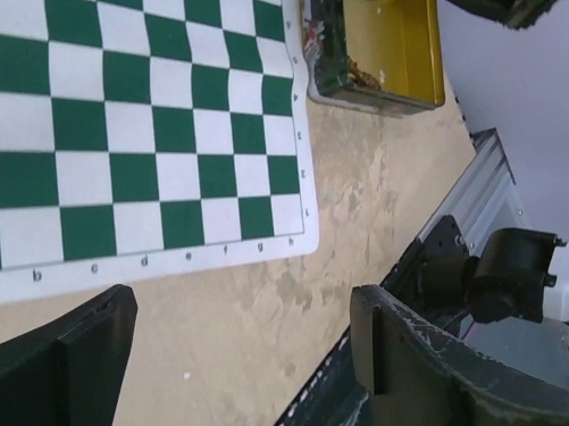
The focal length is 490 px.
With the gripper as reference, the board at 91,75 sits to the left.
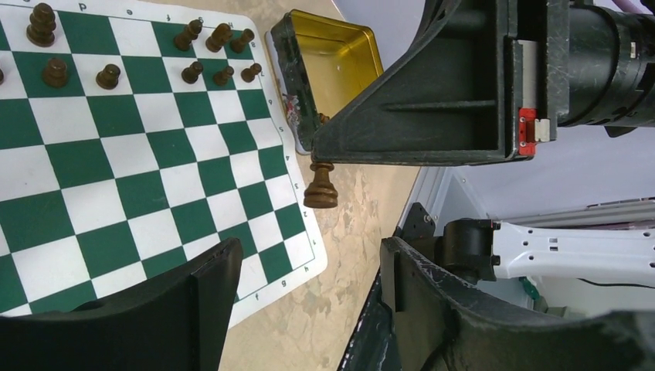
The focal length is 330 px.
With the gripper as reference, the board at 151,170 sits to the left.
